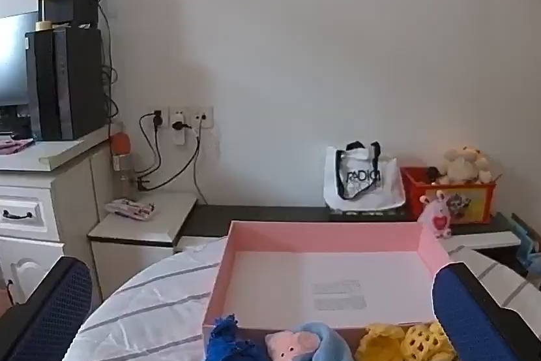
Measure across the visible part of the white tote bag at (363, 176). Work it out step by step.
Real size ≈ 25.7 cm
Edge pixels: (324, 176), (400, 176)
Size in the image = 400 - 324 = 76 px
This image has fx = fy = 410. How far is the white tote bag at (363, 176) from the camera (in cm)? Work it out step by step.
Depth = focal length * real size / size in the image = 410 * 25.7 / 76 = 138.6 cm
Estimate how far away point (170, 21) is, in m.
1.40
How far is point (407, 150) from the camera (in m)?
1.45
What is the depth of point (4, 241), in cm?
112.4
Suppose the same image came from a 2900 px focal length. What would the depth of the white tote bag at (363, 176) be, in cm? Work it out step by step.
Depth = focal length * real size / size in the image = 2900 * 25.7 / 76 = 980.7 cm
